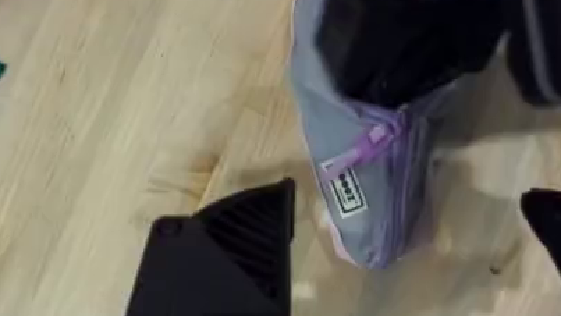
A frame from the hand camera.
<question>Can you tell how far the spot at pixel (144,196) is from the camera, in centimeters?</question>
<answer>About 40.1 cm.</answer>
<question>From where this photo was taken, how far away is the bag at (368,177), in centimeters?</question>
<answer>31.4 cm.</answer>
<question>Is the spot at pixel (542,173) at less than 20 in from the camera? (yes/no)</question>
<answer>Yes.</answer>
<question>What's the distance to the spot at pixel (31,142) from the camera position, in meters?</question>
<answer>I'd say 0.416 m.</answer>
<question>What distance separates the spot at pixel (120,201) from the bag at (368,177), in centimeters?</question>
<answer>roughly 20.2 cm</answer>
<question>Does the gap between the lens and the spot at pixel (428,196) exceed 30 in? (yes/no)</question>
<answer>No.</answer>
